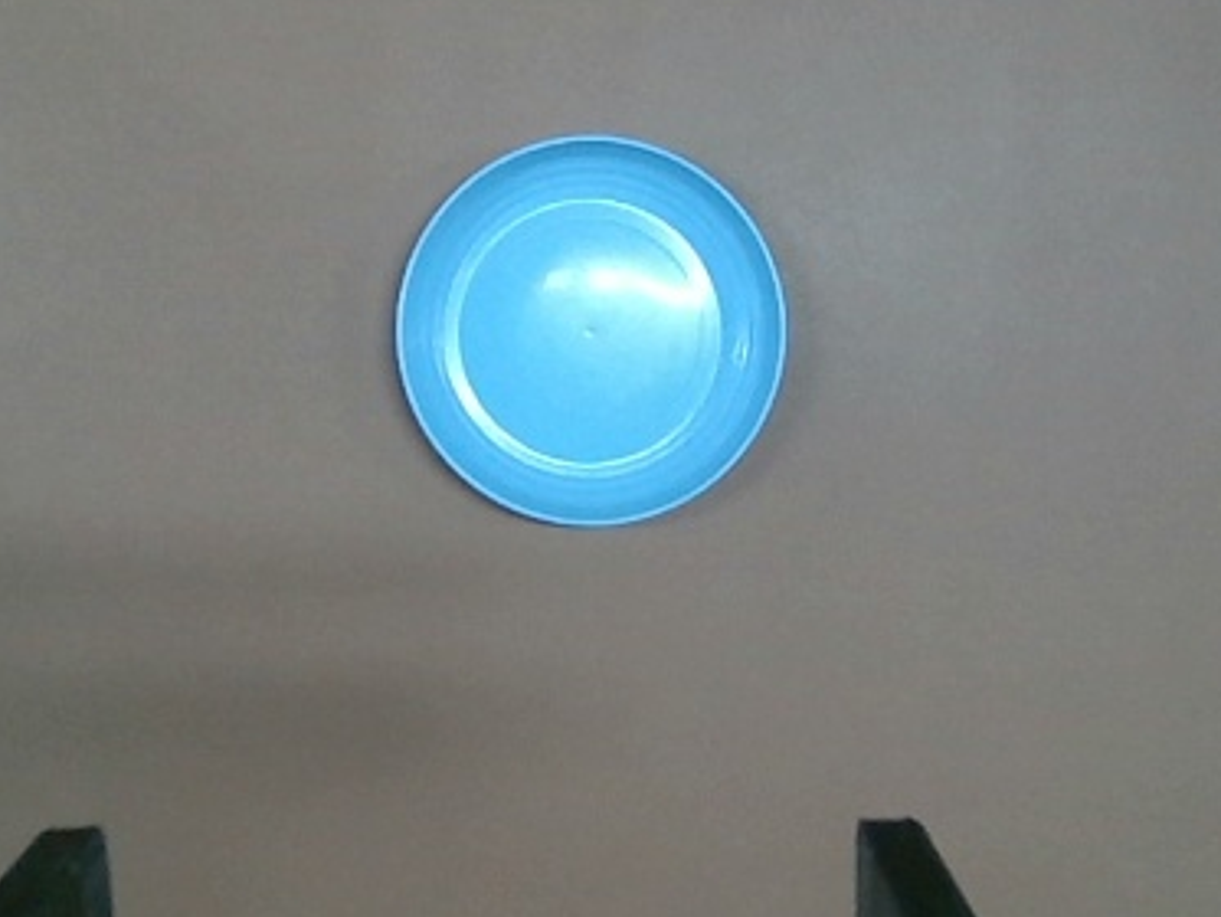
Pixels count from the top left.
breadth of the blue plate	19.7 centimetres
